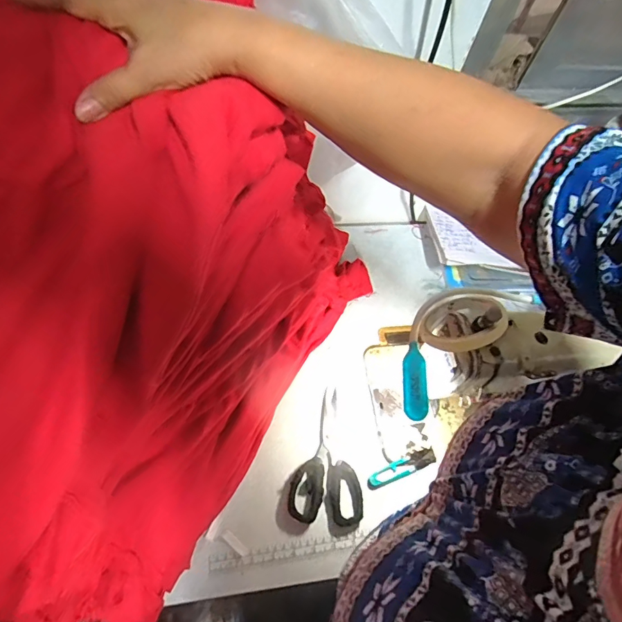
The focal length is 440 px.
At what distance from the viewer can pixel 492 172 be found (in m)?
0.29

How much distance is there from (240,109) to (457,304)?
33.5cm

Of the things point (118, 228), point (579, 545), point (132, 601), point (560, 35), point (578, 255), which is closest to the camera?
point (579, 545)

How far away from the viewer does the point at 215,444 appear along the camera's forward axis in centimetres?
52.5

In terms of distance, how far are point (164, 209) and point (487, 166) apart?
0.22m

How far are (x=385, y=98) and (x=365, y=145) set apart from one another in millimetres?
35

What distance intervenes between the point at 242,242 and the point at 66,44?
188 millimetres

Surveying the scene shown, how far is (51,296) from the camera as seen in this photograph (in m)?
0.26

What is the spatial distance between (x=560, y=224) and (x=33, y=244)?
0.31 metres

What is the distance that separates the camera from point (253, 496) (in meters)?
0.57

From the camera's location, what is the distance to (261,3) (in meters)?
0.45

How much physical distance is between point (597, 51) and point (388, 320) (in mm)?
560

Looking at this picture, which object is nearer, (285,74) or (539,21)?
(285,74)

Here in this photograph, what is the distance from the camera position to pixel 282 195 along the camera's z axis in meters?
0.42

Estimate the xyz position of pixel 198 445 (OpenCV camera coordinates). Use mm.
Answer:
(-129, 154, 505)

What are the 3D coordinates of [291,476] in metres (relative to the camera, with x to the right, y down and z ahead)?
(-0.025, 0.218, 0.585)

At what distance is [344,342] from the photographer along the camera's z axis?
0.69 meters

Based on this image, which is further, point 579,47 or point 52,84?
point 579,47

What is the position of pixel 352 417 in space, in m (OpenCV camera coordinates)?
(0.059, 0.151, 0.628)

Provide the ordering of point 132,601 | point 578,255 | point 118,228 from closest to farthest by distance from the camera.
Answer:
point 578,255, point 118,228, point 132,601

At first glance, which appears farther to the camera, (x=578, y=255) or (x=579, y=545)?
(x=578, y=255)

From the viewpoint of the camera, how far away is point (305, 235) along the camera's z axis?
19.22 inches

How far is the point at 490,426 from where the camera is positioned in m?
0.33
